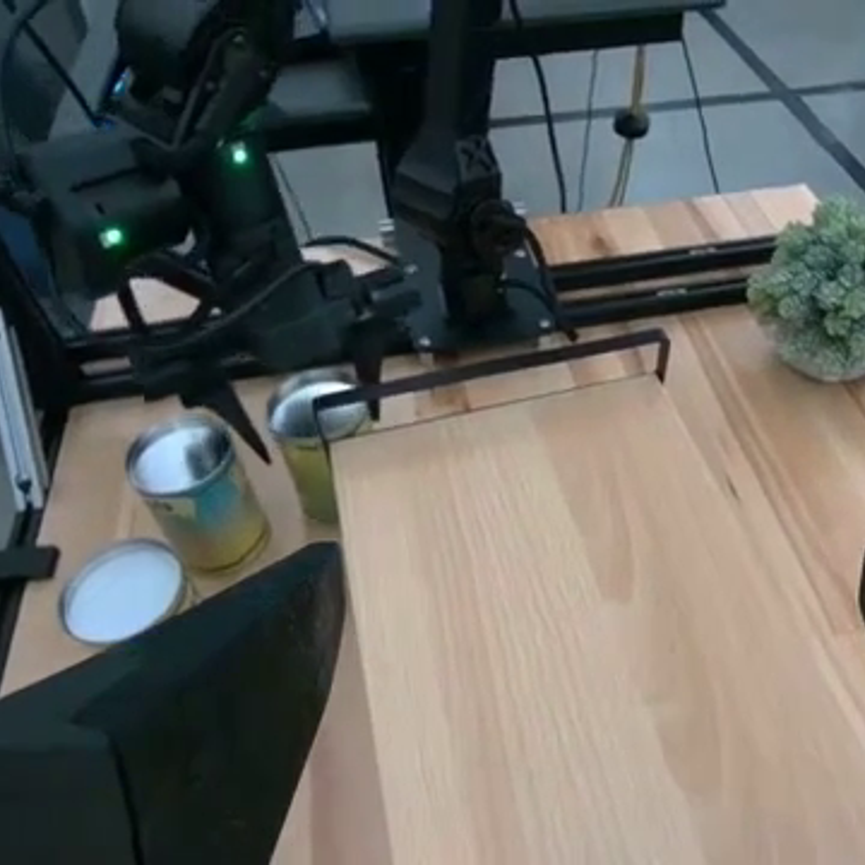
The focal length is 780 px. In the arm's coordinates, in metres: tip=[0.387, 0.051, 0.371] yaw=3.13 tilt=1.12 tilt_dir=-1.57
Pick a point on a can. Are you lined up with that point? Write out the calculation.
Can: pixel (188, 476)
Going straight down, the gripper lands: below the picture
Gap right in the picture ≈ -0.242 m
Gap up in the picture ≈ 0.258 m
Picture right, in the arm's axes = (cos(yaw), sin(yaw)) = (cos(3.13), sin(3.13)) = (-1.000, 0.012)
Picture up, in the arm's axes = (-sin(yaw), cos(yaw)) = (-0.012, -1.000)
Move = gap right × picture right + gap up × picture up = -0.242 × (-1.000, 0.012) + 0.258 × (-0.012, -1.000) = (0.239, -0.261) m
Goal = tip + move = (0.387, 0.051) + (0.239, -0.261) = (0.626, -0.210) m
Distance to move = √(0.239² + (-0.261)²) = 0.354 m
Lined up (within 0.02 m)? 0.354 ≥ 0.02, so no
